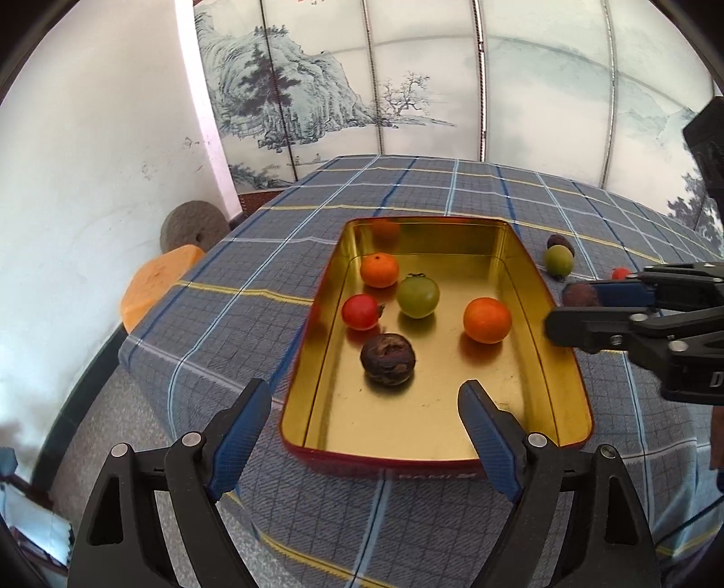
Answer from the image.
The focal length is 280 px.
Tell me the width of the red fruit near (360,311) in the real world.
3.0 cm.

How wide should I open the fingers to get around the dark brown fruit near (388,356)?
A) 1.9 cm B) 3.6 cm C) 6.6 cm
B

Quick one: depth of the orange fruit near (486,319)?
A) 11.8 cm B) 31.6 cm C) 19.3 cm D) 7.2 cm
C

I'm curious how wide the green fruit near (418,292) is.
A) 1.6 cm B) 3.6 cm C) 2.4 cm
B

Could you estimate how far the dark brown fruit near (388,356) is from the camera?
A) 18.7 cm B) 46.7 cm C) 29.6 cm
A

How much distance separates the camera from the red fruit near (360,311)?
A) 22.2 cm B) 9.3 cm C) 34.3 cm D) 14.3 cm
A

camera to the green fruit near (418,292) distance pls
A) 80.4 cm B) 52.5 cm C) 22.3 cm D) 34.2 cm
C

